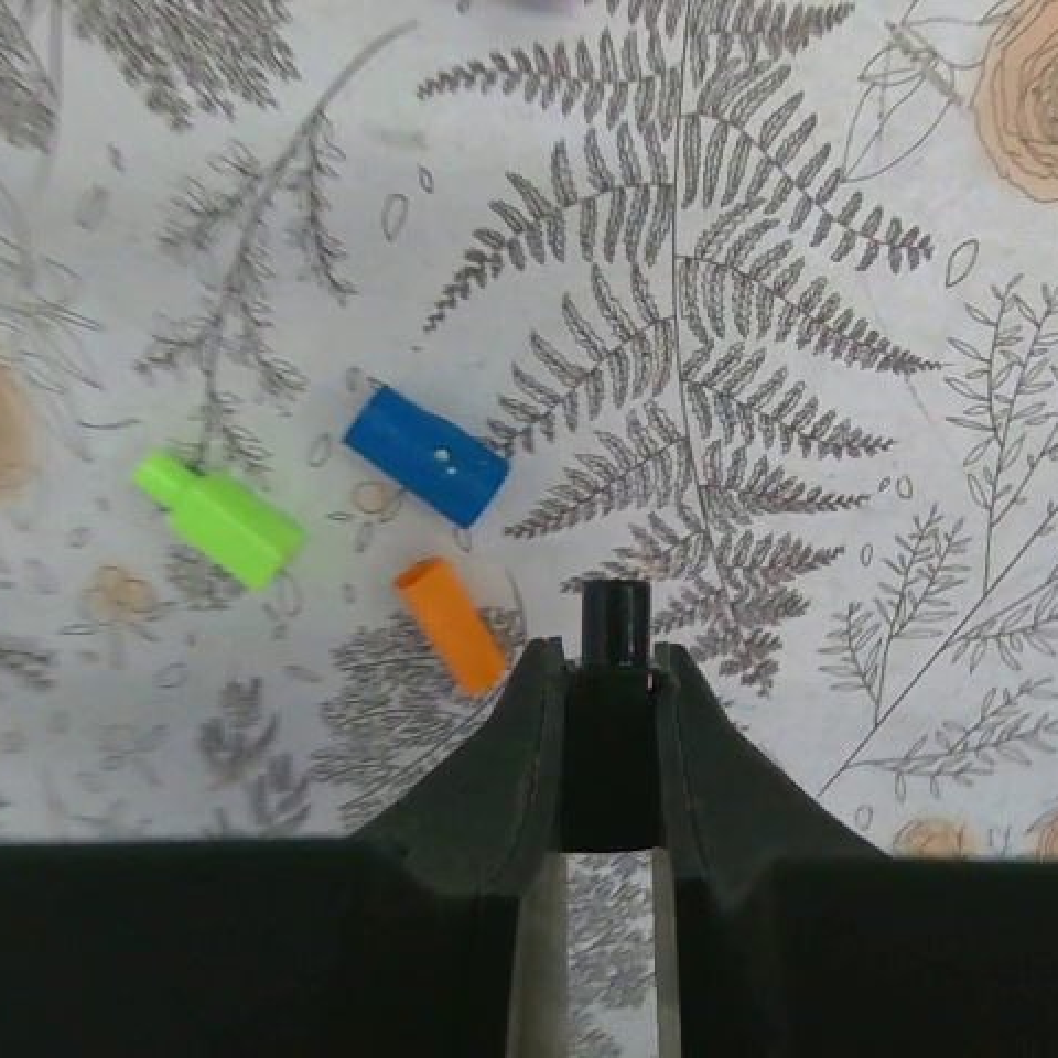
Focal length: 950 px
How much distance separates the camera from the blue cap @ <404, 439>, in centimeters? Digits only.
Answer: 19
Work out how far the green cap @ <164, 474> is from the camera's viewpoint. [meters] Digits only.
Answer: 0.19
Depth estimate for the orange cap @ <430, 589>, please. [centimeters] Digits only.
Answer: 20
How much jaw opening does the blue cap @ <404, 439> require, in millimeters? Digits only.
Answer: 16
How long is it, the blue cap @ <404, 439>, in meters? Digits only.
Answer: 0.03
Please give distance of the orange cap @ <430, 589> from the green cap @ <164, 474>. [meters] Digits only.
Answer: 0.06
